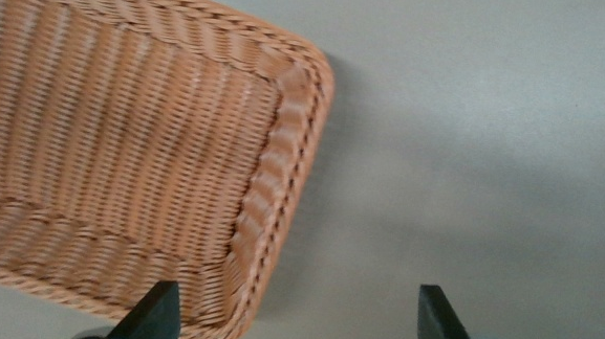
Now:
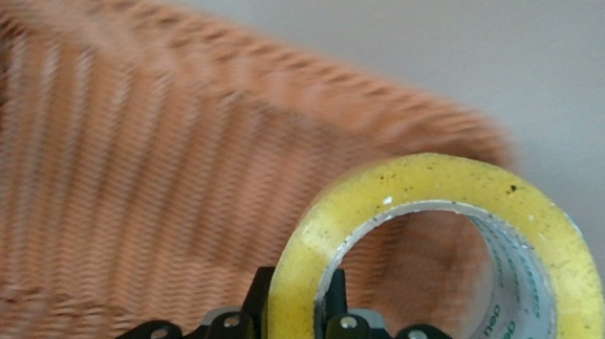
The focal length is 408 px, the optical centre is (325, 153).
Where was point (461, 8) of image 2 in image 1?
out of view
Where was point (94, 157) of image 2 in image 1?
[11, 71]
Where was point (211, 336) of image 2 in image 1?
on the gripper
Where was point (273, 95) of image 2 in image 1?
[150, 18]
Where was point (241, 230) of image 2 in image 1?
[136, 140]
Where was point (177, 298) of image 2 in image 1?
[84, 196]
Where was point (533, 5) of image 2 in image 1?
out of view
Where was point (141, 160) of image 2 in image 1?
[51, 75]
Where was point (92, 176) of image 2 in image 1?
[10, 87]
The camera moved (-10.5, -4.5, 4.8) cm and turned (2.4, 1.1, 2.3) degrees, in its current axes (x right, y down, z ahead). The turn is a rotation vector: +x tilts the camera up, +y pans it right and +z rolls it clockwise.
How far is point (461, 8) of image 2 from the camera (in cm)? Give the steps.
Match in image 1: out of view, so can't triangulate
Depth by eye ≈ 27.6 cm
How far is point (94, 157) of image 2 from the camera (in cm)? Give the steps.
Match in image 1: (11, 71)
Lens distortion: small
With the camera's turn undone = (11, 71) rotated by (-2.4, -1.1, -2.3) degrees = (-2, 100)
Shift in x = -2 − 94 = -96 px
Pixels from centre = -2 − 325 = -327 px
Depth = (focal length × move right − pixels from centre × move ahead) / shift = (408 × (-10.5) − (-327) × 4.8) / (-96) = (-4284 − (-1569.6)) / (-96) = -2714.4 / (-96) = 28.3 cm
